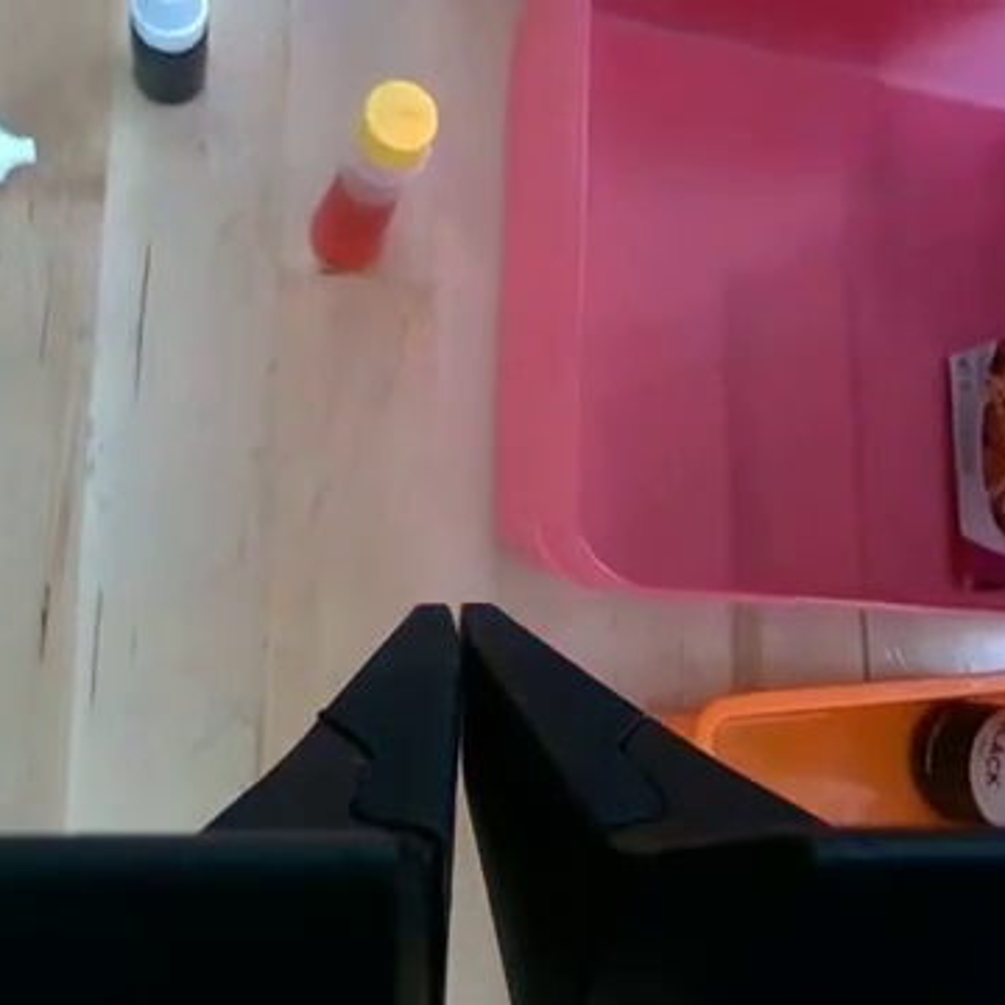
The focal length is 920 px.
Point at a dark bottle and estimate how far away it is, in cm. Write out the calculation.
Pixel: (166, 46)
Endpoints: (132, 51), (205, 51)
Size in pixels = 205 - 132 = 73 px
Physical size ≈ 1.8 cm
Depth = focal length * physical size / size in pixels = 920 * 1.8 / 73 = 22.7 cm
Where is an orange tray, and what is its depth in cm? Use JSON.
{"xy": [813, 741], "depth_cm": 25.8}
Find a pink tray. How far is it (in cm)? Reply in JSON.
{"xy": [774, 241], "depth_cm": 27.9}
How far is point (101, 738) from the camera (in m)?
0.219
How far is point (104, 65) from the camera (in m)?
0.240
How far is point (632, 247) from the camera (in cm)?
26.8
